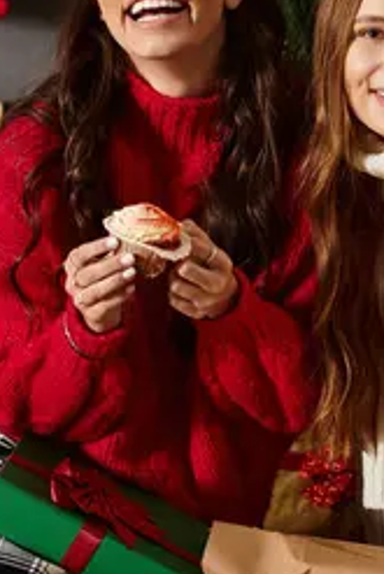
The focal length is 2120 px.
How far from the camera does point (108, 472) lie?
8.50 feet

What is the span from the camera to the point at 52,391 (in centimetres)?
249

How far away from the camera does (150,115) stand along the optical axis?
8.58 ft

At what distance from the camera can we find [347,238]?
246 centimetres

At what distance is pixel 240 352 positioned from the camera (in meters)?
2.46

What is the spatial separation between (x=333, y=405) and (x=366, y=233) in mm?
207

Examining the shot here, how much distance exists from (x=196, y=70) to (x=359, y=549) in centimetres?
62

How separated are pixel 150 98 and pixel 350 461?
0.51 meters

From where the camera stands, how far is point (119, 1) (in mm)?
2555

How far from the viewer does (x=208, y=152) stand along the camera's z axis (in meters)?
2.59

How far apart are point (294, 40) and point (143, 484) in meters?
1.01

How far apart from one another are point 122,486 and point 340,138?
51cm

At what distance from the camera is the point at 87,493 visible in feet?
8.36

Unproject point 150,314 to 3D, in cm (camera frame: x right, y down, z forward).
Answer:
(-5, 3, 259)

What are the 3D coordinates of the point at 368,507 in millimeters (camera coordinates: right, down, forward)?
(215, 269, 2573)

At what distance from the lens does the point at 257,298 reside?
8.10ft

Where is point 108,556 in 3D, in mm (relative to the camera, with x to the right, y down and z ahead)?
(-100, 322, 2538)

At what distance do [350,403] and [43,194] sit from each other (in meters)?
0.45
